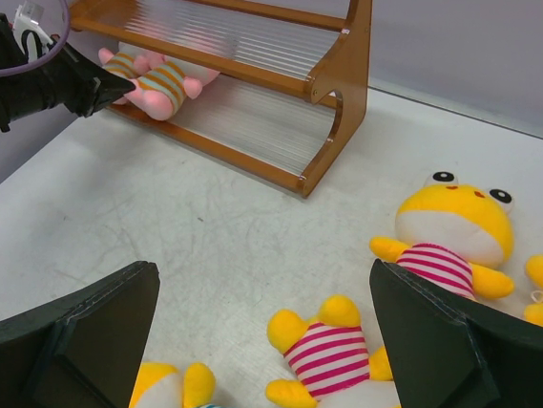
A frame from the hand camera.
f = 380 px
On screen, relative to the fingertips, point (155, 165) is higher.
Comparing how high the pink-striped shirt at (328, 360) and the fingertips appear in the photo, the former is lower.
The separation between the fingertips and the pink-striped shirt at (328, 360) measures 0.238 m.
